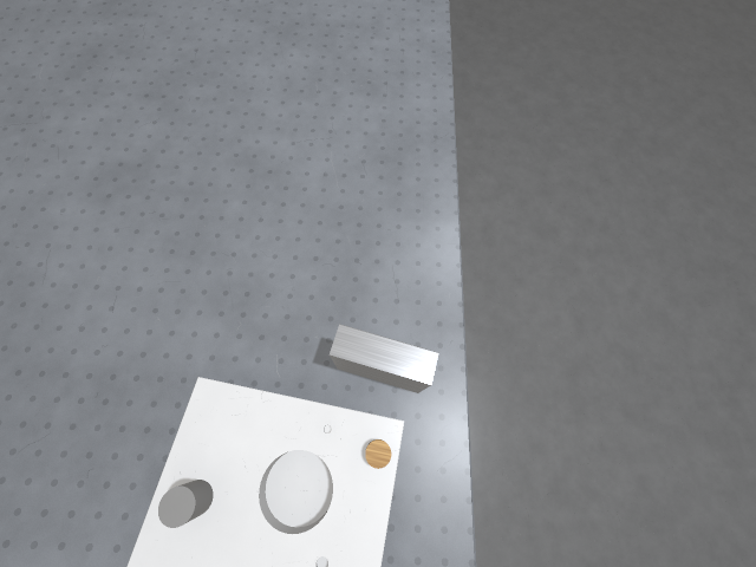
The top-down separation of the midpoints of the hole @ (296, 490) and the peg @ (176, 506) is 70 mm.
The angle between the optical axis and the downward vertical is 21°.
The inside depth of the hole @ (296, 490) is 17 mm.
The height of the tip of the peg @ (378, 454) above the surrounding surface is 11 mm.
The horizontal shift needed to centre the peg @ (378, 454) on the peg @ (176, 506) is 132 mm.
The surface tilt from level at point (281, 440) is 0°.
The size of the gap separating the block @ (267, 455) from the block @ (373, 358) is 26 mm.
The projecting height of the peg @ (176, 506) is 28 mm.
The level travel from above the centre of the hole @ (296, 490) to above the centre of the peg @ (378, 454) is 64 mm.
